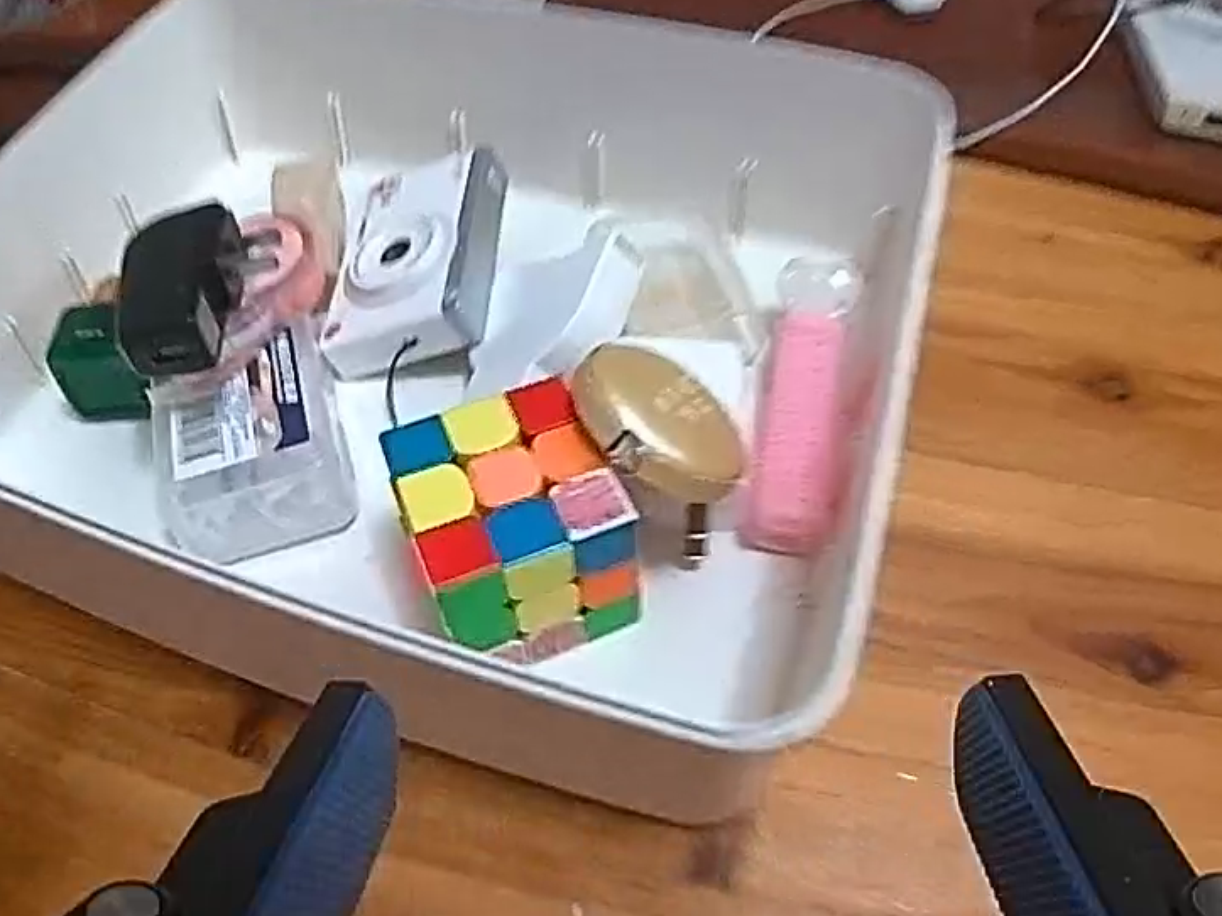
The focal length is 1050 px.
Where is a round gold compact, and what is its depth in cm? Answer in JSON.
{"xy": [641, 401], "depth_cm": 26.5}
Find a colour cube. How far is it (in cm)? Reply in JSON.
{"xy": [518, 516], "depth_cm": 25.3}
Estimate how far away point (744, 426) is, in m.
0.335
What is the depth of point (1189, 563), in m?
0.313
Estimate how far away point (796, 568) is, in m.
0.307
